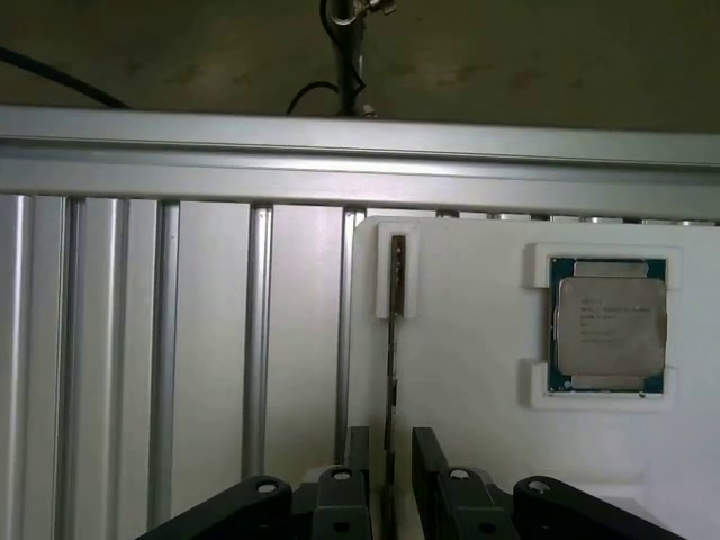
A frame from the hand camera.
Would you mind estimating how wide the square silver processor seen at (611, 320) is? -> Around 1.6 inches, I'd say.
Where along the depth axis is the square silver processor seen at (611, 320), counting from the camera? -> Maybe 6.6 inches.
